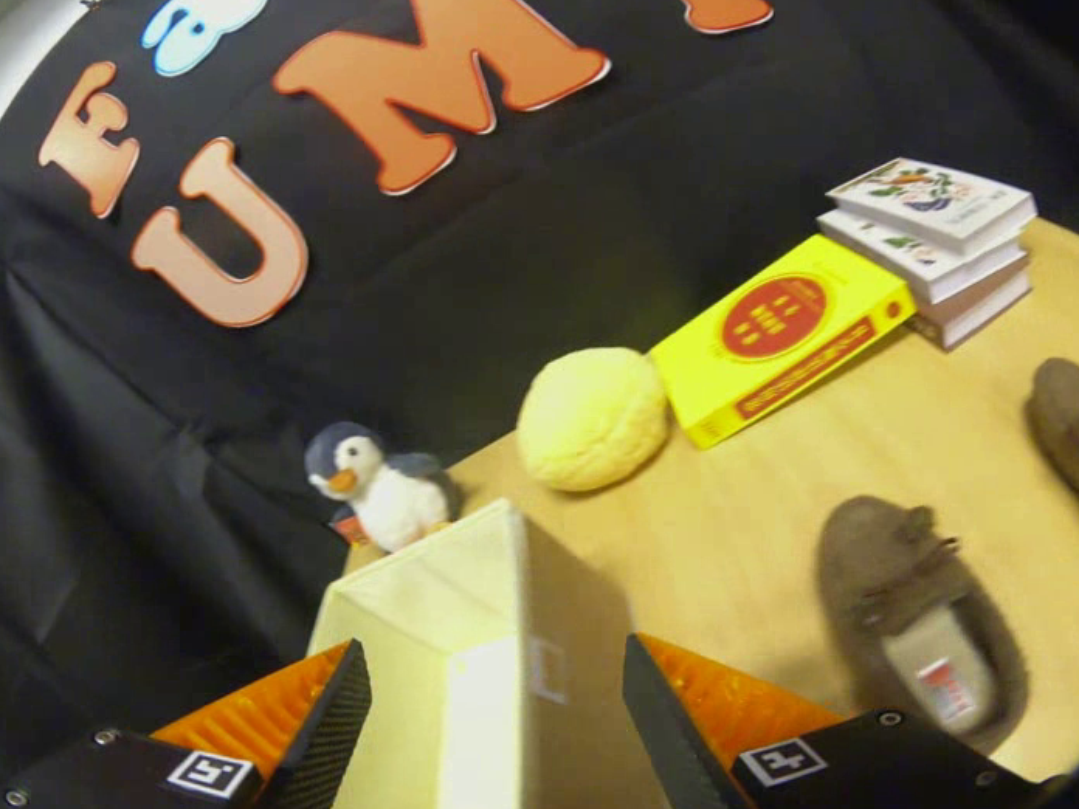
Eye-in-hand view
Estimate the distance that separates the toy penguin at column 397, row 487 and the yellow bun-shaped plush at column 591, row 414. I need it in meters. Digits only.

0.267

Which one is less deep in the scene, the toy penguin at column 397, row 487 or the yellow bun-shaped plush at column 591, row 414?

yellow bun-shaped plush

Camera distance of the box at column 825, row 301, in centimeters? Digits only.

40.5

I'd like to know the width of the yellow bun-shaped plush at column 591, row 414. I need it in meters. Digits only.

0.152

